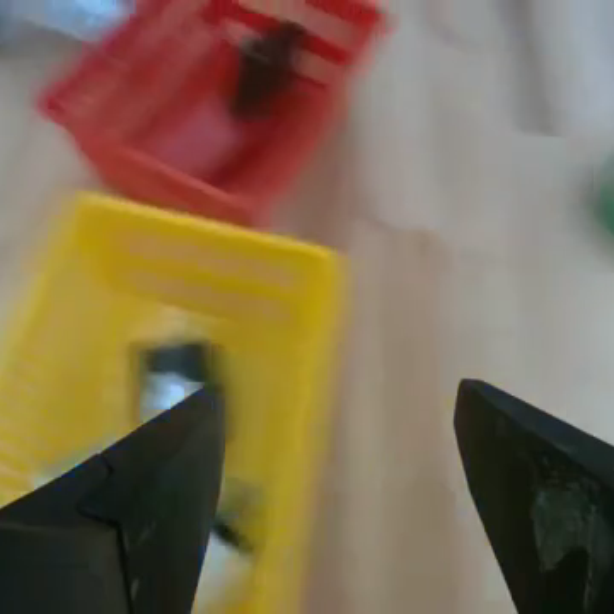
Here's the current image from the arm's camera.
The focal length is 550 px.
Q1. Which side of the fingers is the yellow basket @ (x=150, y=273) on, and how far over? Measure in centimetres.
A1. 7.5 cm left

Q2. Before grasping the red basket @ (x=144, y=108), does the gripper need to go left? Reply YES or NO.
A2. YES

Q3. By how much should the gripper move forward to bring its tips level with the red basket @ (x=144, y=108)? Measure in centimetres.
A3. 22.2 cm

Q4. How deep is the yellow basket @ (x=150, y=273) relative to the fingertips, in the gripper's pointing direction? Measure in centimetres.
A4. 13.7 cm

